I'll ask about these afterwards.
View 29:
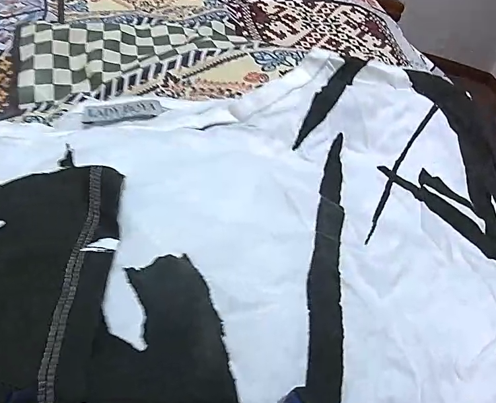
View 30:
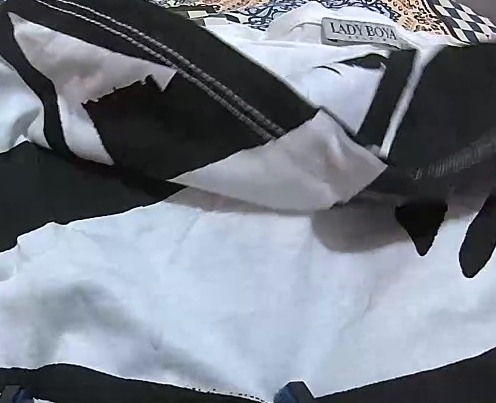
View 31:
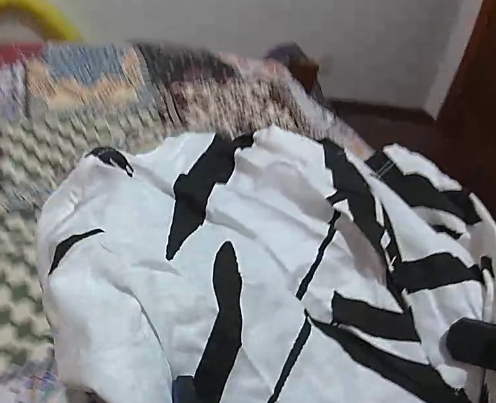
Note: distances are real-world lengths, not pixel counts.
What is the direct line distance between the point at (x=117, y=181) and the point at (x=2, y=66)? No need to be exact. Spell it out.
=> Five hundred eight millimetres
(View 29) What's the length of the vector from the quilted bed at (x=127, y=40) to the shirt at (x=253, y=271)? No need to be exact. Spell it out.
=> Two hundred sixty-seven millimetres
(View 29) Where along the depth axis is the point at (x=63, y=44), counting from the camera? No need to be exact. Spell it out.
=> Two hundred ninety-eight millimetres
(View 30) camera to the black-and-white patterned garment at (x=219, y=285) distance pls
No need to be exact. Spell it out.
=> One hundred ten millimetres
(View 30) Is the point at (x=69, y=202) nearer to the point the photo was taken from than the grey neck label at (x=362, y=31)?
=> Yes
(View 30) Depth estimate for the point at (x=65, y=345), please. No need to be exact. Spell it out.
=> Ninety-five millimetres
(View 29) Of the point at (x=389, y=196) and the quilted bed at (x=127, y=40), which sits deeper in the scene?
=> The quilted bed at (x=127, y=40)
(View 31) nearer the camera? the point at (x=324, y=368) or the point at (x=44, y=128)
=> The point at (x=324, y=368)
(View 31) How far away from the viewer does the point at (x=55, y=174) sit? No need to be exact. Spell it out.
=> Three hundred ninety-three millimetres
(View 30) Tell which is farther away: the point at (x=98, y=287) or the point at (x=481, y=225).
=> The point at (x=481, y=225)
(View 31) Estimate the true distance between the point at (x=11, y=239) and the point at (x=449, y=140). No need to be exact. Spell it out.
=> Two thousand three hundred seventy-one millimetres
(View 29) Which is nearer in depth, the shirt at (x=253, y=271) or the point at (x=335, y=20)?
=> The shirt at (x=253, y=271)
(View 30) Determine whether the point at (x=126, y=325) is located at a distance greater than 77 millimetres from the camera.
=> Yes
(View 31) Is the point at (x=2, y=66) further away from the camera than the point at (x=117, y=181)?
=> Yes
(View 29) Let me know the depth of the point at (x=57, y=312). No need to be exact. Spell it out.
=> One hundred twenty-one millimetres
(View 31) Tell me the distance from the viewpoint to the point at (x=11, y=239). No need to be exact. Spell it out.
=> Three hundred one millimetres
